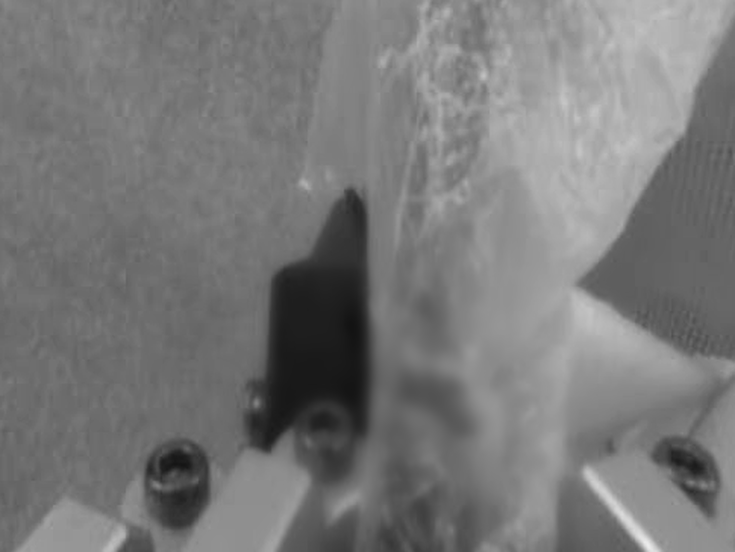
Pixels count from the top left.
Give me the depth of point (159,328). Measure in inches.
about 16.9 inches

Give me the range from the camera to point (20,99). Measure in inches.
about 17.9 inches

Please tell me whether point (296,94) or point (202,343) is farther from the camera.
point (296,94)

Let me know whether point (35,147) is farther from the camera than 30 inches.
no

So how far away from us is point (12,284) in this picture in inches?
about 16.3 inches

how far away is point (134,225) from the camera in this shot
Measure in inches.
about 17.6 inches

